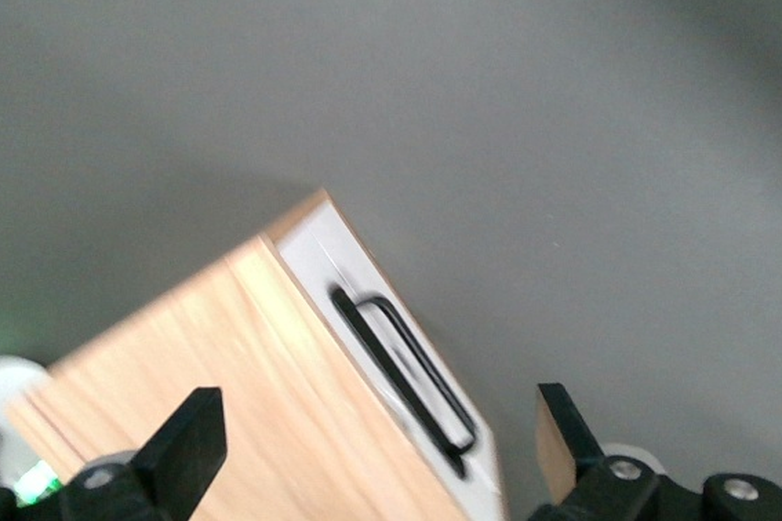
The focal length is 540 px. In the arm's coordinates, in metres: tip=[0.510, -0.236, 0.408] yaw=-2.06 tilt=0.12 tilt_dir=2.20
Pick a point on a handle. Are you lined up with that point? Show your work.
Handle: pixel (453, 452)
Where the gripper would land: (425, 201)
Error right in the picture ≈ 0.025 m
Error up in the picture ≈ -0.193 m
Picture right, in the arm's axes = (cos(yaw), sin(yaw)) = (cos(-2.06), sin(-2.06)) = (-0.470, -0.883)
Picture up, in the arm's axes = (-sin(yaw), cos(yaw)) = (0.883, -0.470)
Move = error right × picture right + error up × picture up = 0.025 × (-0.470, -0.883) + (-0.193) × (0.883, -0.470) = (-0.182, 0.069) m
Goal = tip + move = (0.510, -0.236) + (-0.182, 0.069) = (0.328, -0.167) m
Distance to move = √((-0.182)² + 0.069²) = 0.195 m
Lined up (within 0.02 m)? 0.195 ≥ 0.02, so no
